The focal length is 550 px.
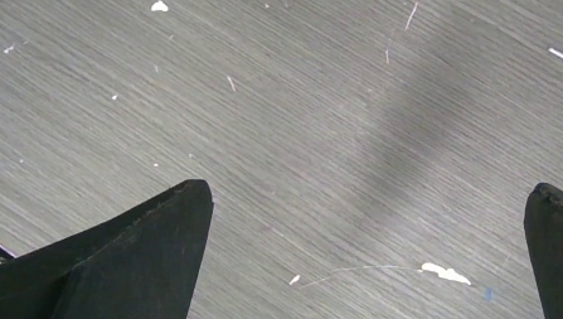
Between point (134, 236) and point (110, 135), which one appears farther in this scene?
point (110, 135)

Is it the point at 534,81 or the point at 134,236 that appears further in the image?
the point at 534,81

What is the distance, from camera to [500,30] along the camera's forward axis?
0.286m

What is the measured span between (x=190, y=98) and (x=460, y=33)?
0.166 metres

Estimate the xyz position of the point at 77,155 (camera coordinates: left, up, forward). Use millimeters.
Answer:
(127, 3, 371)

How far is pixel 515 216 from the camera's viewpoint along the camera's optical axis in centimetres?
29.5

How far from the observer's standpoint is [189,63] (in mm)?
342

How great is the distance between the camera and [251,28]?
0.328 meters

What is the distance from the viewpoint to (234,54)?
1.093 ft

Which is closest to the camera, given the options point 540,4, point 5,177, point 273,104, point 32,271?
point 32,271

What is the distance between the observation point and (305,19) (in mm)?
318

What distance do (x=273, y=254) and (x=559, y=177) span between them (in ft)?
0.571

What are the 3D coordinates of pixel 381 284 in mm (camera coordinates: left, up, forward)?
(-60, -74, 323)

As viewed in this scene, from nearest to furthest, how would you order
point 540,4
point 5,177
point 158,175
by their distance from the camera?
point 540,4
point 158,175
point 5,177

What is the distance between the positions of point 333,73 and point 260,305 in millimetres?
148

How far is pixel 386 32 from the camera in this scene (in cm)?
30.5

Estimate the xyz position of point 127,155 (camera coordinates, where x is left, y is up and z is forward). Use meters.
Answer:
(0.094, 0.003, 0.361)

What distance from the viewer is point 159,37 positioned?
34.6cm

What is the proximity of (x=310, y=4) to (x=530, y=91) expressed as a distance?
13.6 cm

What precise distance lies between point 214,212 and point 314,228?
6.3 cm

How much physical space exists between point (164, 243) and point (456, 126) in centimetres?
21.6

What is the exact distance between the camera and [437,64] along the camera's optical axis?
29.8 centimetres

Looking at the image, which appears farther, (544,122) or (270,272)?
(270,272)
